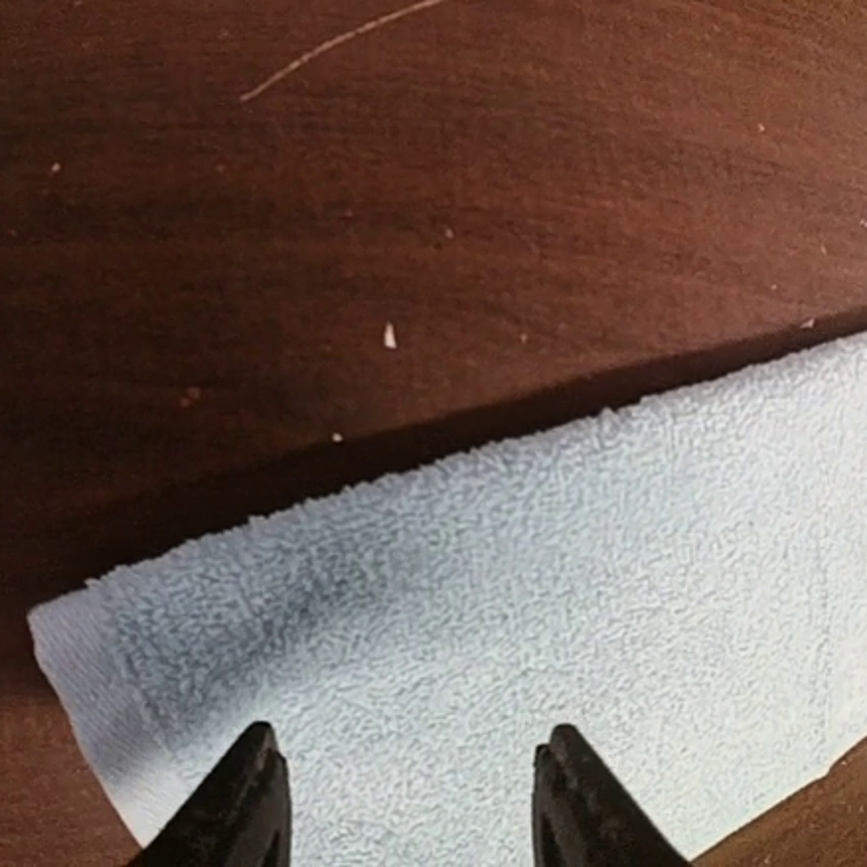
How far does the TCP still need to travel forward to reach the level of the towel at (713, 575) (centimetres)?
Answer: 6 centimetres along the approach axis.
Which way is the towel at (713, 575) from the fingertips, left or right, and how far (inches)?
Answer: For the towel at (713, 575): 3 inches right.
